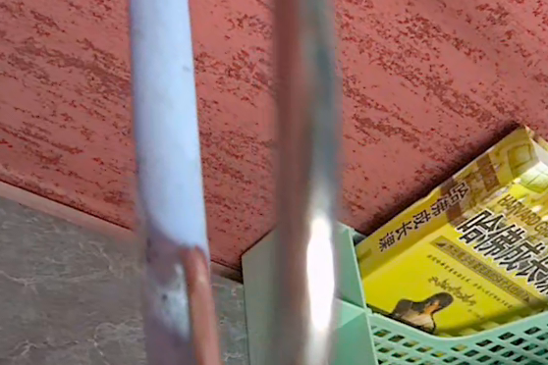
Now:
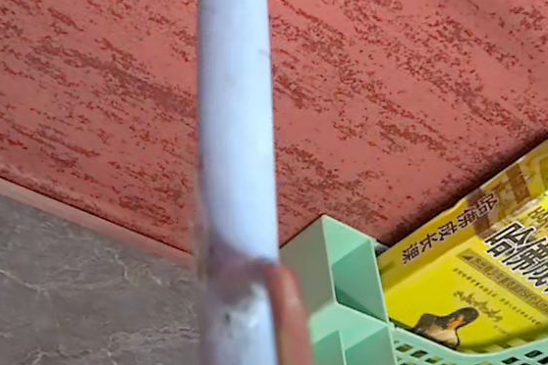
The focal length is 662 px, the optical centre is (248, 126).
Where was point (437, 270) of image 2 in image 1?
[412, 257]
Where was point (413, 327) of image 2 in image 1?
[391, 312]
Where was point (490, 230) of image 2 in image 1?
[461, 217]
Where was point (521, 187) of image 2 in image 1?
[491, 176]
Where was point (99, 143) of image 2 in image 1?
[82, 140]
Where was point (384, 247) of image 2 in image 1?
[362, 236]
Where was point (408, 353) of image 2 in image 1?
[385, 338]
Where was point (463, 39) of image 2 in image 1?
[432, 35]
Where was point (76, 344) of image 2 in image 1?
[63, 335]
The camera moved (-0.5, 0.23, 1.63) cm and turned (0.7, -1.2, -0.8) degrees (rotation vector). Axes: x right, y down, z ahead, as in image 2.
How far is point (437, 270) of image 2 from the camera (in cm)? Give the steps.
Same point in image 1: (412, 257)
Lens distortion: small, but non-square pixels can throw off triangulation
Depth by eye ≈ 55.7 cm
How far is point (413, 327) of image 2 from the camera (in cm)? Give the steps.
Same point in image 1: (391, 312)
Lens distortion: small, but non-square pixels can throw off triangulation
Depth by eye ≈ 61.2 cm
